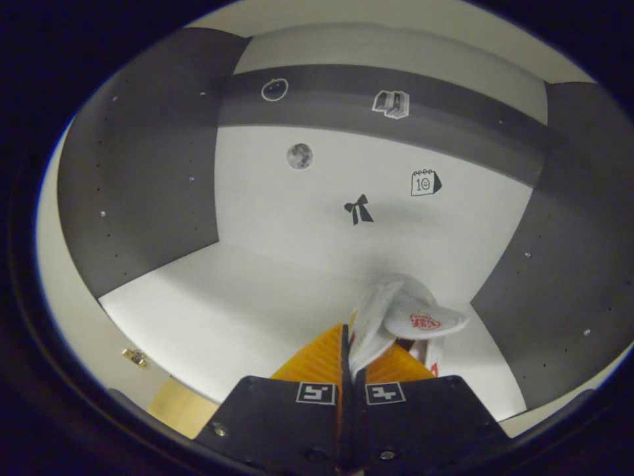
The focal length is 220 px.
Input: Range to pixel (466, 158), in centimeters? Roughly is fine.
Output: 20 cm.
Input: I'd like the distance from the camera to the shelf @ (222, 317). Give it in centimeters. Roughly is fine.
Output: 20 cm.
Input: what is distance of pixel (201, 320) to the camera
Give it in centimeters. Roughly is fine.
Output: 19 cm.
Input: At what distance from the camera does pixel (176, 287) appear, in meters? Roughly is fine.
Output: 0.23 m.
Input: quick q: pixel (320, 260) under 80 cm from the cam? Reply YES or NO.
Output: YES.
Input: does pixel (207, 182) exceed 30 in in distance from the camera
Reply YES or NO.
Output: NO.
